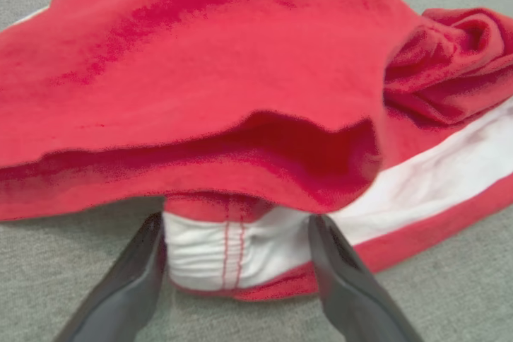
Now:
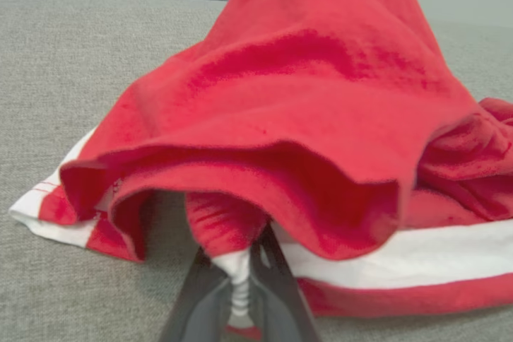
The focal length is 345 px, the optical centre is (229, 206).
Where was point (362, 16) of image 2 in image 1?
out of view
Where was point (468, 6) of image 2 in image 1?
out of view
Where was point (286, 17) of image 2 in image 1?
out of view
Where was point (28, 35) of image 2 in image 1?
out of view
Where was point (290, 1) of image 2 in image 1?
out of view
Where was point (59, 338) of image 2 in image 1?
out of view
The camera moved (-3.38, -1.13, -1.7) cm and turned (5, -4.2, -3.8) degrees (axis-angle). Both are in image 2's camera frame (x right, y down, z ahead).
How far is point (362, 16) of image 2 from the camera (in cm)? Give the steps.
In image 1: out of view, so can't triangulate
Depth ≈ 12.4 cm
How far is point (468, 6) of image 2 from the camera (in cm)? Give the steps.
In image 1: out of view, so can't triangulate
Depth ≈ 75.0 cm
